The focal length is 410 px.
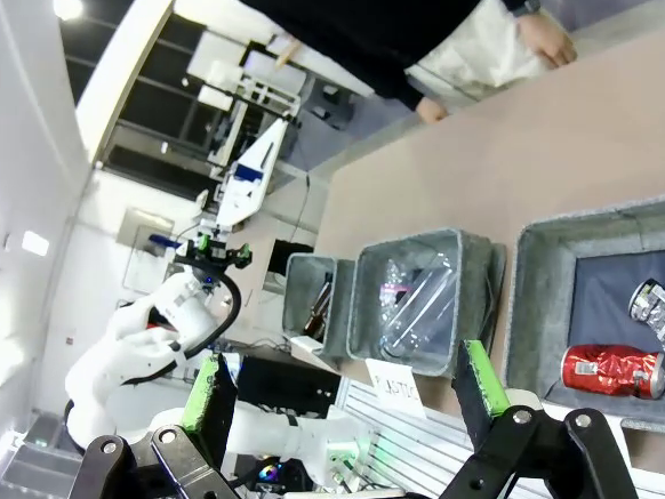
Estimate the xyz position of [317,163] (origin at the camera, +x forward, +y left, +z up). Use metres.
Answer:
(4.238, 0.158, 0.882)

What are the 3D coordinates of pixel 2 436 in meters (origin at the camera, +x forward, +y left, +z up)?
(2.839, 3.221, -1.800)

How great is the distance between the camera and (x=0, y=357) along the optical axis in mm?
2816

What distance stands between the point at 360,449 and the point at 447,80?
0.917m

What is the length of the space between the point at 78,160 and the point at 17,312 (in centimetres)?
199.4

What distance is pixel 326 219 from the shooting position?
50.19 inches

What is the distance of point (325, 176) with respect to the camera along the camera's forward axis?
392.5 cm

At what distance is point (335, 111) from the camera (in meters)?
3.780

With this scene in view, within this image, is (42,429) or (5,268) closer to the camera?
(5,268)

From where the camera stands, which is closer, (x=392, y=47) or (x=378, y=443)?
(x=392, y=47)

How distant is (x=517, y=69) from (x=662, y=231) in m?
0.555

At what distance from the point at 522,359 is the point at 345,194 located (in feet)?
2.669

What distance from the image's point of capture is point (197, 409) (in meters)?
0.111

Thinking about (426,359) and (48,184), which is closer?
(426,359)

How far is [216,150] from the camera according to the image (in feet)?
16.941

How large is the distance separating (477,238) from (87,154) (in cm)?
534.6

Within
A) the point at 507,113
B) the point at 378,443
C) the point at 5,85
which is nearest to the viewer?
the point at 507,113

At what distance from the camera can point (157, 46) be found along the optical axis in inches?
195.41

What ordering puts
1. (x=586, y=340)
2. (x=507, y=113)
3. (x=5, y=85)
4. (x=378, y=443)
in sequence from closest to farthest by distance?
(x=586, y=340) < (x=507, y=113) < (x=378, y=443) < (x=5, y=85)

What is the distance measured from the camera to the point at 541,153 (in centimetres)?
60.2

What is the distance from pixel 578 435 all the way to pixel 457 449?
76.2 cm

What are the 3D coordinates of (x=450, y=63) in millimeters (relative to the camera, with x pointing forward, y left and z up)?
(826, -258, 407)

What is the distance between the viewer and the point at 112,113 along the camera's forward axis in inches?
185.14
